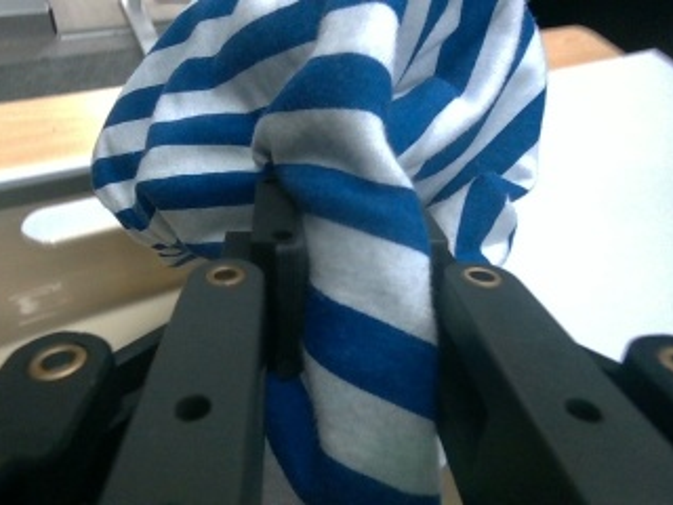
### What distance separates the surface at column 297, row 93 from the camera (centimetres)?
It's roughly 9.1 cm from the lens.

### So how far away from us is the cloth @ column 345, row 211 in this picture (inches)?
I'd estimate 3.4 in.

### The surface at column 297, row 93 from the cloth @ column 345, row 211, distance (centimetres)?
That's roughly 2.6 cm.

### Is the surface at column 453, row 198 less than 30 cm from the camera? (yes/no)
yes

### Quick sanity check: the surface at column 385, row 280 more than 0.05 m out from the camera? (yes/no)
yes

